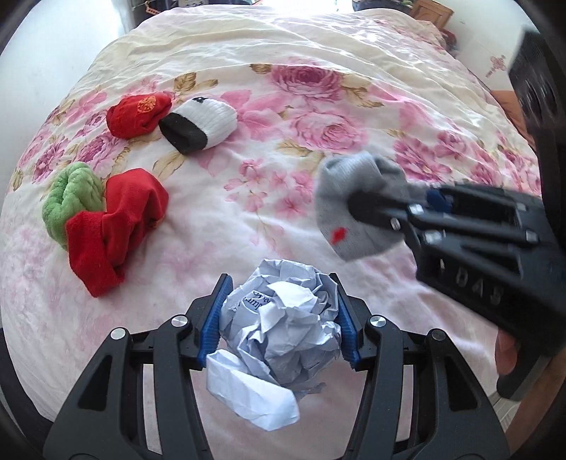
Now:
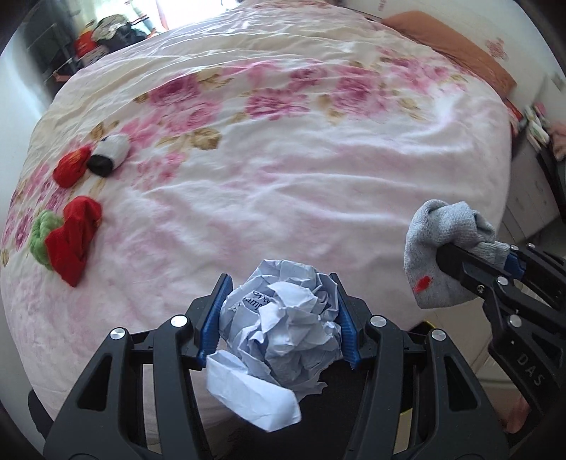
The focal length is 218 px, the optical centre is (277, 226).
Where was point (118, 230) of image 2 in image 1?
[192, 257]
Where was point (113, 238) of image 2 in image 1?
[181, 264]
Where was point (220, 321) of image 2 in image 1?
on the gripper
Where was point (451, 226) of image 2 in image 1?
moved
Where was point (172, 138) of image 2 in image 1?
[301, 149]
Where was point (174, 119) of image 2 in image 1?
[303, 119]
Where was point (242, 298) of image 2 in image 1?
on the gripper
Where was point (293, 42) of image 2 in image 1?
[429, 87]
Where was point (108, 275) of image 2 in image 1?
[160, 315]
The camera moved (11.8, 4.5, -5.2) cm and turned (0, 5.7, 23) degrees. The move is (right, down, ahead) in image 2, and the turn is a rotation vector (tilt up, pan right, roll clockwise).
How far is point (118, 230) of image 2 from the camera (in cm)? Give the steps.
Same point in image 1: (192, 257)
Lens distortion: too large to triangulate
Depth by eye ≈ 20.5 cm
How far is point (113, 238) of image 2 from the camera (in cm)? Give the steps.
Same point in image 1: (181, 264)
Lens distortion: too large to triangulate
Depth by eye ≈ 20.2 cm
